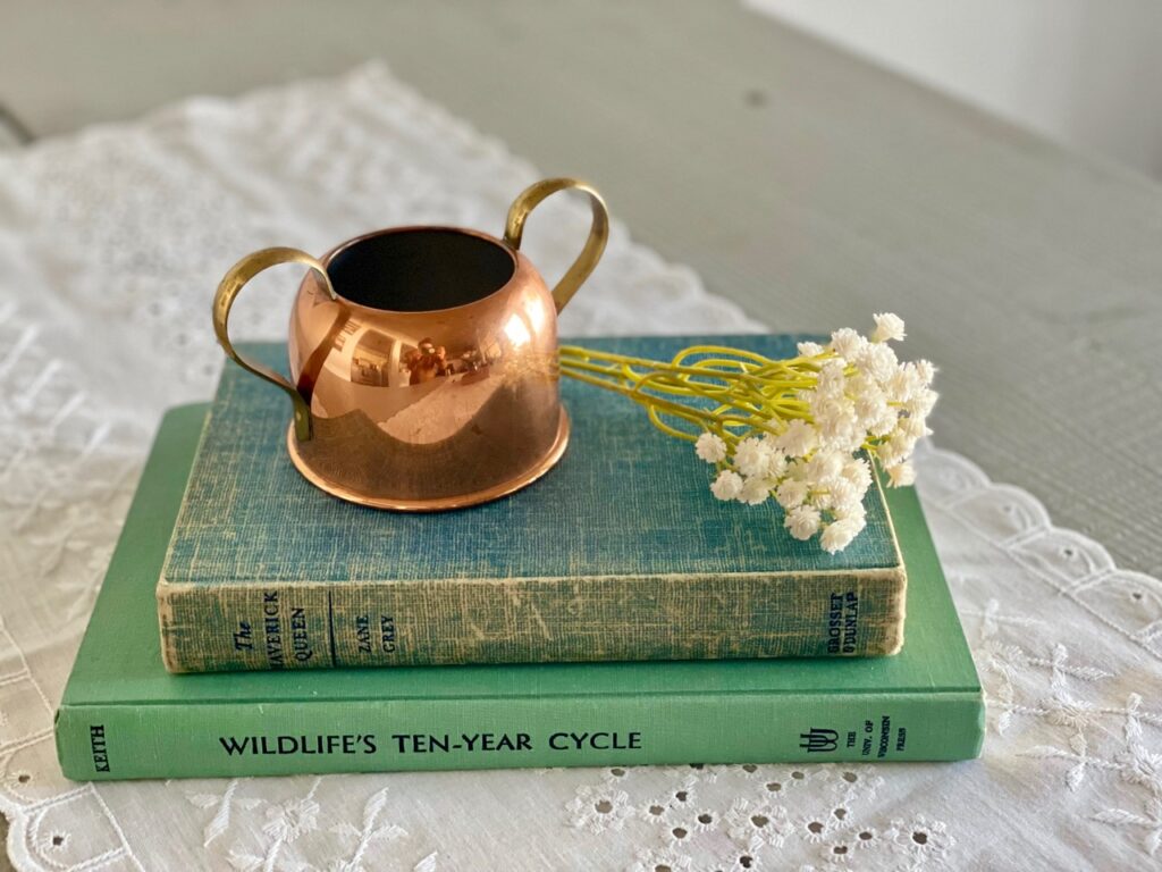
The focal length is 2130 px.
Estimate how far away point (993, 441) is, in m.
0.706
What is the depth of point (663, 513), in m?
0.580
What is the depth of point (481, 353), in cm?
57.3
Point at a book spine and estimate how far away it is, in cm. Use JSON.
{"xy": [503, 734], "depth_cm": 56.1}
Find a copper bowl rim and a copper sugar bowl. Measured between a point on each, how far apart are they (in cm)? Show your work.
Copper bowl rim: at (417, 229), depth ≈ 61.3 cm
Copper sugar bowl: at (423, 360), depth ≈ 56.8 cm
Difference in the image plane ≈ 4.0 cm
Depth difference = 61.3 − 56.8 = 4.5 cm
Distance = √(difference in the image plane² + depth difference²) = √(4.0² + 4.5²) = 6.0 cm
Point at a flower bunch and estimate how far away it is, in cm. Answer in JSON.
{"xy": [786, 421], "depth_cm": 57.9}
